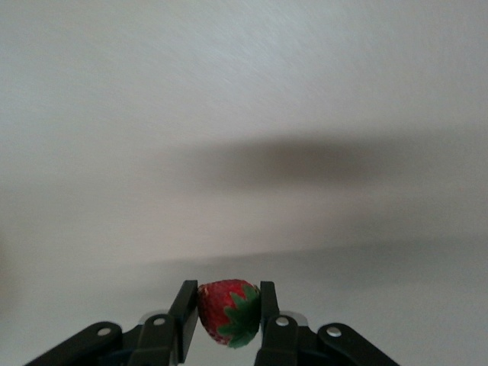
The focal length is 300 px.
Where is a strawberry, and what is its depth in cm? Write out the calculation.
Pixel: (229, 311)
Edge pixels: (229, 280), (229, 346)
Size in pixels = 346 − 280 = 66 px
True size ≈ 2.9 cm
Depth = focal length × true size / size in pixels = 300 × 2.9 / 66 = 13.2 cm
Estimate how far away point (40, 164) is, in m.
0.19
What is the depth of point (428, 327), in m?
0.19
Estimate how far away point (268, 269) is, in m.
0.19
